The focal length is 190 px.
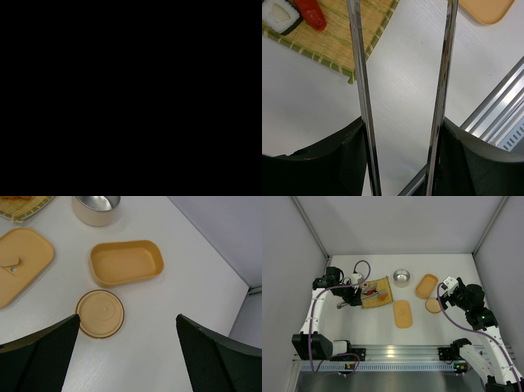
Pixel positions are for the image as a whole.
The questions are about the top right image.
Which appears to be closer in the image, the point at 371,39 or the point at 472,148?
the point at 472,148

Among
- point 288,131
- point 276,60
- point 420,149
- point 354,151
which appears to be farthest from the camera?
point 420,149

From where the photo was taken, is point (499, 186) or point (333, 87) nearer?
point (499, 186)

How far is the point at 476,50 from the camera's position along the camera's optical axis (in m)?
0.335

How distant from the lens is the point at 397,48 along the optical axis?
1.018 feet

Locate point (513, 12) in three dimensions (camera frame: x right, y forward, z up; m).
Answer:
(0.223, 0.329, 0.159)

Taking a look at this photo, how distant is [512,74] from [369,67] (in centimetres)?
28.4

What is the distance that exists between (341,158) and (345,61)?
229 millimetres

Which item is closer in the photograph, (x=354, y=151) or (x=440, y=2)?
(x=354, y=151)

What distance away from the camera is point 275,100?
0.980ft

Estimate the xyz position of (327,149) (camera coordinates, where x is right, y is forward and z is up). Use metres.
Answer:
(-0.028, 0.081, -0.022)

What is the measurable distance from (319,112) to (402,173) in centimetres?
19.8

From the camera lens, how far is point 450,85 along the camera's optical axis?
34.4 cm

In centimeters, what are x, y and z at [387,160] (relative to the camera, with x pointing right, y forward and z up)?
(-1.1, 35.9, -11.9)

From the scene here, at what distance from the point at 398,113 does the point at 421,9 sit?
0.183m

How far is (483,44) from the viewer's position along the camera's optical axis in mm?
335

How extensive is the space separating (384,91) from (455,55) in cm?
14.4

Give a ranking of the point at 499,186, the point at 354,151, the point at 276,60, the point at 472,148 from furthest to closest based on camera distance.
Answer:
1. the point at 276,60
2. the point at 354,151
3. the point at 472,148
4. the point at 499,186

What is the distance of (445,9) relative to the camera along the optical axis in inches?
12.14

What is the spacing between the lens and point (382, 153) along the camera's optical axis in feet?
1.161

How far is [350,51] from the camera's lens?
0.291 meters

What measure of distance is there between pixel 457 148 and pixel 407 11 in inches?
10.56

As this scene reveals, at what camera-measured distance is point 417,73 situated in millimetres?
328
